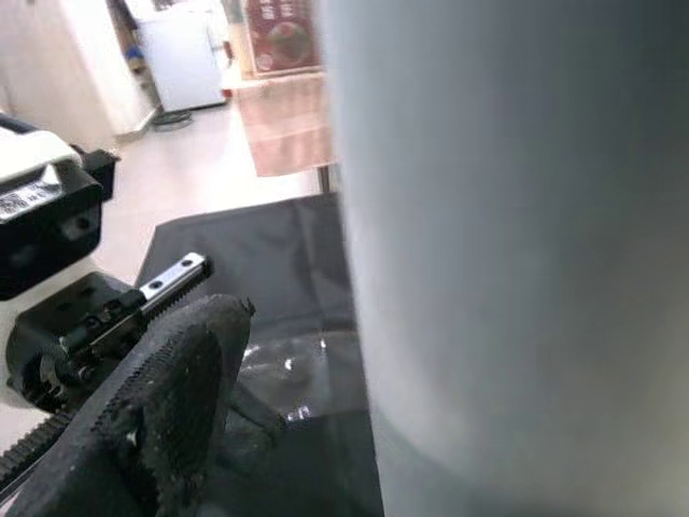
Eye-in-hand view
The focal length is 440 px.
Camera-to-pixel (271, 345) range, in millimeters?
Answer:
Pixel (271, 345) sits 340 millimetres from the camera.
Work out how far pixel (122, 383) is from the camera's viewpoint. Measure in millimeters.
Answer:
Pixel (122, 383) appears at a camera distance of 63 millimetres.
closer to camera: pixel (545, 319) or pixel (325, 318)?
Answer:
Measured from the camera, the closer of pixel (545, 319) and pixel (325, 318) is pixel (545, 319).
How far away does pixel (272, 365) sit from the point where this was shot, in millimeters?
Answer:
From where the picture was taken, pixel (272, 365) is about 322 millimetres away.
Where along the depth axis is pixel (96, 234), counting from the camera, in millimeters?
Answer:
In this image, the depth of pixel (96, 234) is roughly 144 millimetres.
camera to pixel (338, 410) distance pls
Measure in millimeters.
Answer:
Pixel (338, 410) is at a depth of 281 millimetres.
So how far is pixel (545, 319) from pixel (122, 383), in millimeters?
Answer:
Measured in 3D, the distance from pixel (545, 319) to pixel (122, 383) is 60 millimetres.
I'm wondering how far pixel (272, 365) is from pixel (325, 318). Measure in millimeters.
Answer:
Going straight from pixel (325, 318) to pixel (272, 365) covers 61 millimetres.
